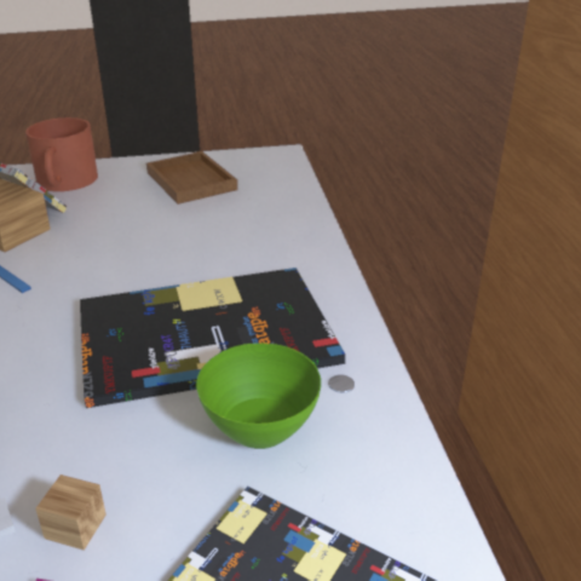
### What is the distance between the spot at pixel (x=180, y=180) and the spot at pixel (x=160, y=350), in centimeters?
39.4

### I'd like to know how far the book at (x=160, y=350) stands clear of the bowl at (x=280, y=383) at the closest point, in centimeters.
2.4

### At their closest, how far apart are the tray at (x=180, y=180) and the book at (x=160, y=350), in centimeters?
21.6

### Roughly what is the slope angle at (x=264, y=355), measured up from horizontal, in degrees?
75

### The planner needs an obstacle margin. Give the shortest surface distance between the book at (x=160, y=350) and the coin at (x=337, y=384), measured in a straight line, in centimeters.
1.5

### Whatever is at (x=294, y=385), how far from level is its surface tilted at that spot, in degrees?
61

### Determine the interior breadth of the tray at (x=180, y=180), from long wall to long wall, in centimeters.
7.8

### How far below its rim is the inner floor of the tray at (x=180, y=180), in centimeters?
1.1

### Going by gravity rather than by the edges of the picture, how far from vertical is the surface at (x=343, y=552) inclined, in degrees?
90

